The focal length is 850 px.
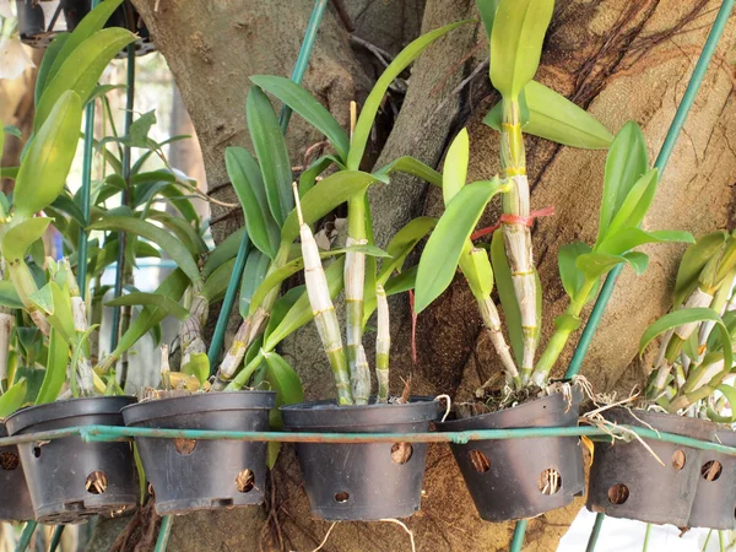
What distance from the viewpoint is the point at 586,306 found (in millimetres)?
940

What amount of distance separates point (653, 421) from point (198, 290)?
0.58 metres

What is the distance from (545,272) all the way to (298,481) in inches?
14.8

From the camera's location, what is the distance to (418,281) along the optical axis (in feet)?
2.39

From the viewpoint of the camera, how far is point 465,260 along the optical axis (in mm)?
807

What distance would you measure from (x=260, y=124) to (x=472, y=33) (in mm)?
296

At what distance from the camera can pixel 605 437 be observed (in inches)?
32.6

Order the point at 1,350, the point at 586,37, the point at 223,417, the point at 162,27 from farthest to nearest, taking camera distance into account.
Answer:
the point at 162,27
the point at 1,350
the point at 586,37
the point at 223,417

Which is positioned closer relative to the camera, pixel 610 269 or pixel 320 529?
pixel 610 269

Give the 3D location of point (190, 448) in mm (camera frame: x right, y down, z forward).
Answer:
(-162, 157, 775)

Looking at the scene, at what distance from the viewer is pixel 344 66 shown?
1.32 metres

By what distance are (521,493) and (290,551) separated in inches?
14.1

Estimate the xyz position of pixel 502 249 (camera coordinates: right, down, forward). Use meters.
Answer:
(0.14, -0.03, 0.88)

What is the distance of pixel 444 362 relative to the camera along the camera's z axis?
971 millimetres

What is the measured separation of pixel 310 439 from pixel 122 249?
76cm

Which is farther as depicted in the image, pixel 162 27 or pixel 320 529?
pixel 162 27

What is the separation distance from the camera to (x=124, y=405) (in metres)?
0.87

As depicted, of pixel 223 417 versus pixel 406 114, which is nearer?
pixel 223 417

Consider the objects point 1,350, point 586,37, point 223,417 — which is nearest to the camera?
point 223,417

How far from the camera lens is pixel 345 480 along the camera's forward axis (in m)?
0.77

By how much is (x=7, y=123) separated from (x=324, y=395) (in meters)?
1.62

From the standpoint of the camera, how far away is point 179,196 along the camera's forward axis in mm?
1475

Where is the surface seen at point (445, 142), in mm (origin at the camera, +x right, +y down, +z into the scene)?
(93, -158, 1009)
